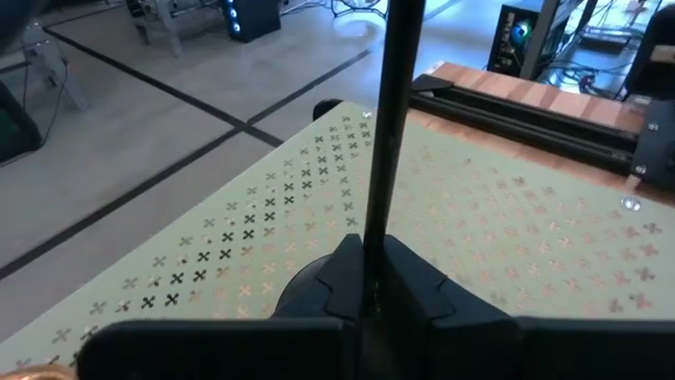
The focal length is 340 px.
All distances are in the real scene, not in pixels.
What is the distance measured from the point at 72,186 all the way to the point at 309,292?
243.9 centimetres

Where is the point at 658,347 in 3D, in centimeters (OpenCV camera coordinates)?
(3.3, 1.6, 3.5)

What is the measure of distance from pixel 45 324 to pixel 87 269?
1709mm

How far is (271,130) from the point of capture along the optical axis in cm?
224.7

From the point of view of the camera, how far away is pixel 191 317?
0.16m

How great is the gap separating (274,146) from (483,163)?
177.8cm

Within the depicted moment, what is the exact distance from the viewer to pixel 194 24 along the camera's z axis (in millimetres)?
3650

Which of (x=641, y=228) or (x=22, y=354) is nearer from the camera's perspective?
(x=22, y=354)

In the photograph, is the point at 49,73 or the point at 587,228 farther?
the point at 49,73

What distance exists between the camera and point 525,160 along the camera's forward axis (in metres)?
0.45

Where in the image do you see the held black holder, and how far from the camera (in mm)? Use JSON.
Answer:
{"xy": [389, 127], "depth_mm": 72}

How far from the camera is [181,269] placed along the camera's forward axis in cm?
18.0

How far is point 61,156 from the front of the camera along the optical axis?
7.185ft

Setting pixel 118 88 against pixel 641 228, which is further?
pixel 118 88

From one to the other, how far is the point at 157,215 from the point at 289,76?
1607 millimetres

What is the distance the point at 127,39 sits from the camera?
3733 millimetres

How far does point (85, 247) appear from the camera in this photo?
1.61 m

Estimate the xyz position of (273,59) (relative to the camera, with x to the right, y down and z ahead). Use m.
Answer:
(-0.599, -1.210, 3.084)
